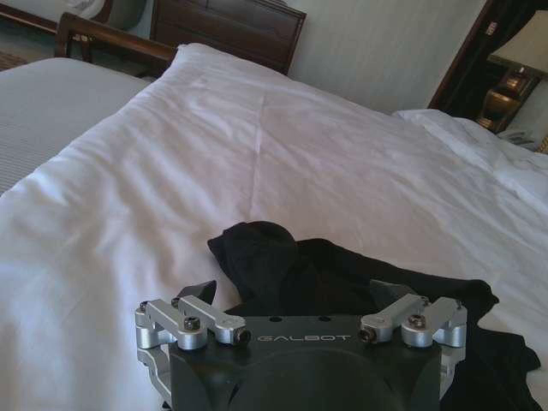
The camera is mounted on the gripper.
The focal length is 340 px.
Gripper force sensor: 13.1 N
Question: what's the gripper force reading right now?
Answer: 13.1 N

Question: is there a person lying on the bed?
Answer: No, nobody's on it.

Question: I'd like to know which is nearer the camera: the spot at (x=138, y=128) or the spot at (x=82, y=15).
Answer: spot at (x=138, y=128)

Question: Which of the white bed located at (x=258, y=154) and the spot located at (x=342, y=271) is at the greater distance from the camera?
Answer: white bed

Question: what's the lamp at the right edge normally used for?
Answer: It's used to light up the room.

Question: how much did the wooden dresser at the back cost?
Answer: I can't tell its price from a photo.

